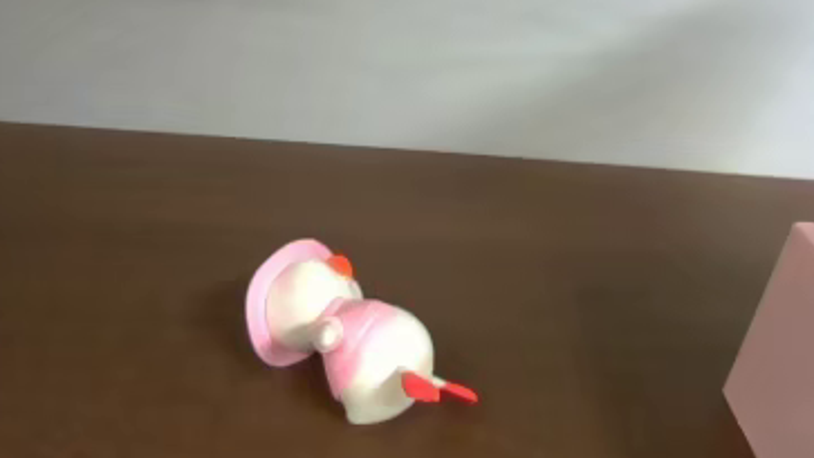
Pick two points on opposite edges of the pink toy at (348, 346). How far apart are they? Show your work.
True size ≈ 9.9 cm
Opposite edges: (259, 271), (413, 401)
Apparent size = √((413 - 259)² + (401 - 271)²) = 202 px
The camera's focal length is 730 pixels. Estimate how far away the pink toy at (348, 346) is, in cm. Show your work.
Distance = focal length · true size / apparent size = 730 · 9.9 / 202 = 35.8 cm
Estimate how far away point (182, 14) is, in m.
0.58
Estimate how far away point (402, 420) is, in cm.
34.9
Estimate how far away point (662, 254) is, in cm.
50.3
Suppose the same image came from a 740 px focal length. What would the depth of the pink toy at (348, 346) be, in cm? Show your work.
Distance = focal length · true size / apparent size = 740 · 9.9 / 202 = 36.3 cm
